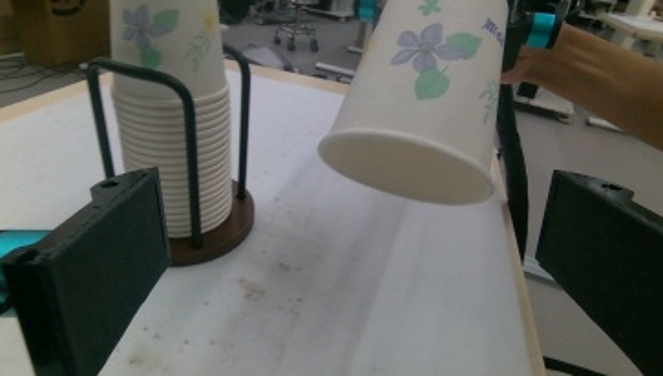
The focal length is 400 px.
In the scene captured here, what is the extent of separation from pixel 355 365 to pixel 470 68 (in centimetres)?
16.7

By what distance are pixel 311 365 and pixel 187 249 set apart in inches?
4.44

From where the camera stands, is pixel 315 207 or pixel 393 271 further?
pixel 315 207

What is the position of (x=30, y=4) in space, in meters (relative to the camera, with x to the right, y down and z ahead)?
(-1.696, -1.033, 2.124)

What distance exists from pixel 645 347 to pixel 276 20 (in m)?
4.030

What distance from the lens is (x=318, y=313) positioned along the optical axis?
0.250 meters

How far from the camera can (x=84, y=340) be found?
6.1 cm

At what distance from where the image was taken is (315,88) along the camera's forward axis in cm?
61.1

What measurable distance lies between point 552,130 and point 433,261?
2.452 metres

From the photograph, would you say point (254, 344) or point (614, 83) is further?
point (614, 83)

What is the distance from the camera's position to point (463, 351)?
242 mm

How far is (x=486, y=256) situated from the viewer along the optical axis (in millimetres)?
322

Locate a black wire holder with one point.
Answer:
(194, 165)

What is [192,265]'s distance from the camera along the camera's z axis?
26.7 centimetres

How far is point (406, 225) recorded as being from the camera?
34.3 centimetres

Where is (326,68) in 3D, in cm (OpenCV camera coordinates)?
(-4.2, -86.7, 285.1)

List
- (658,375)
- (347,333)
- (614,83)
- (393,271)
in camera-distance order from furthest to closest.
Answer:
(614,83)
(393,271)
(347,333)
(658,375)

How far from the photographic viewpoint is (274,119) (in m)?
0.492
